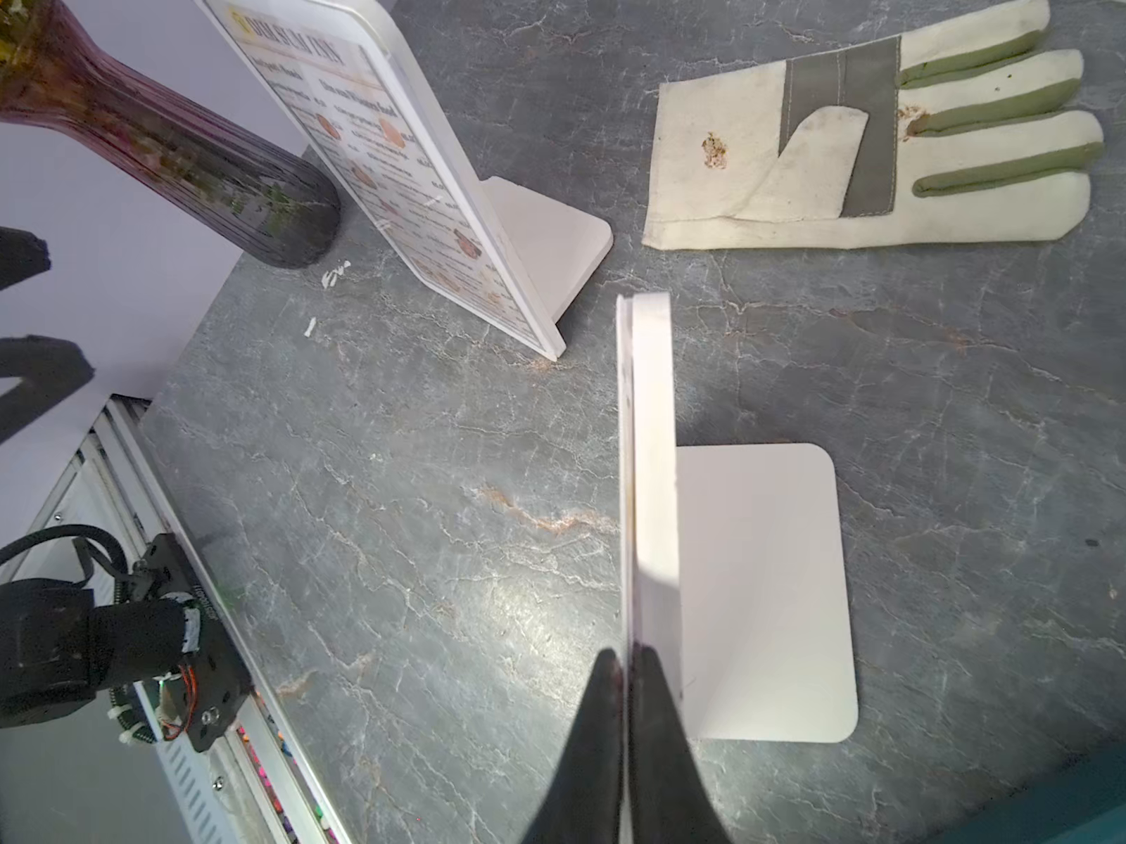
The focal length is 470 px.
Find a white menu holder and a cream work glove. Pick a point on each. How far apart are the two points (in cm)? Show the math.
White menu holder: at (492, 244), depth: about 25.2 cm
Cream work glove: at (910, 138), depth: about 28.8 cm
Offset in the image plane: about 25.4 cm
Depth offset = 28.8 - 25.2 = 3.6 cm
Straight-line distance = sqrt(offset in the image plane^2 + depth offset^2) = sqrt(25.4^2 + 3.6^2) = 25.7 cm
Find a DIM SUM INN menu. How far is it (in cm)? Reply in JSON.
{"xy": [319, 72], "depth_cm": 21.8}
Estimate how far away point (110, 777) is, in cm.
44.3
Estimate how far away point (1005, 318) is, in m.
0.26
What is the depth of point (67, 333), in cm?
49.4
